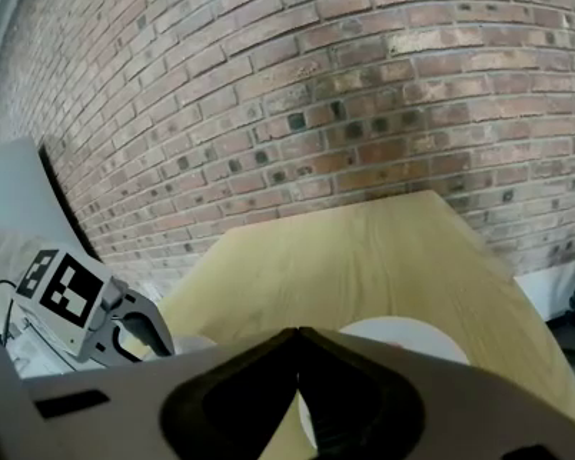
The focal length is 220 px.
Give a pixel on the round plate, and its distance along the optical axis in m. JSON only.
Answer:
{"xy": [409, 333], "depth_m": 0.192}

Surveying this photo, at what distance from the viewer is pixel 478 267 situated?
9.00 inches

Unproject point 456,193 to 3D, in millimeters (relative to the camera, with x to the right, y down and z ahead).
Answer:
(447, -93, 472)

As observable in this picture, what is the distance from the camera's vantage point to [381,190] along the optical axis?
526 mm

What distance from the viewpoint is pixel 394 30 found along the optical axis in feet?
1.088

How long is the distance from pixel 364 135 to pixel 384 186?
14.2 cm

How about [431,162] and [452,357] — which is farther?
[431,162]

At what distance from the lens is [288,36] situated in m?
0.392

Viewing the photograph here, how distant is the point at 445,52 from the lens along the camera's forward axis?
1.053 feet

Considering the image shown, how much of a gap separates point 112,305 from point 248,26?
61.2 cm

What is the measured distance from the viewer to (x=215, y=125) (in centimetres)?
54.4

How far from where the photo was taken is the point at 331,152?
51.1 cm

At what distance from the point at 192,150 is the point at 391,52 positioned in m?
0.590

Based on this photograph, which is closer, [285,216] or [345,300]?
[345,300]

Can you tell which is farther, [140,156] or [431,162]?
[140,156]

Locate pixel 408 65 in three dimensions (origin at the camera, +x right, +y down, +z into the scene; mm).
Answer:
(267, -367, 363)

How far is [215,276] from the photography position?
0.451m

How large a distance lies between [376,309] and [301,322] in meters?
0.098
